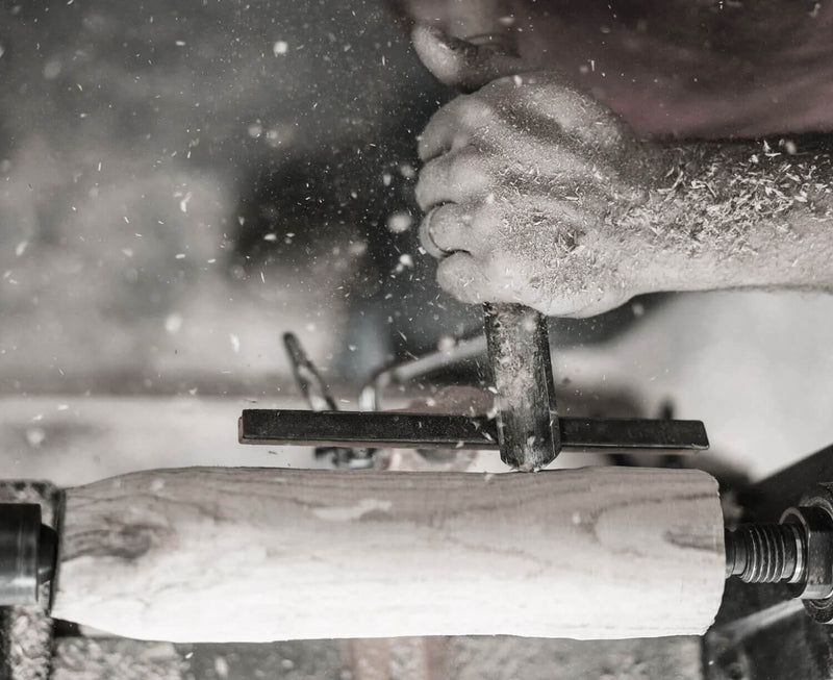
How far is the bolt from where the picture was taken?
approximately 567 millimetres
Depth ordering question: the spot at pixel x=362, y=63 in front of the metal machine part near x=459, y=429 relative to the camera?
no
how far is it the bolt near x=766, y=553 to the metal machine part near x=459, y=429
approximately 142 millimetres
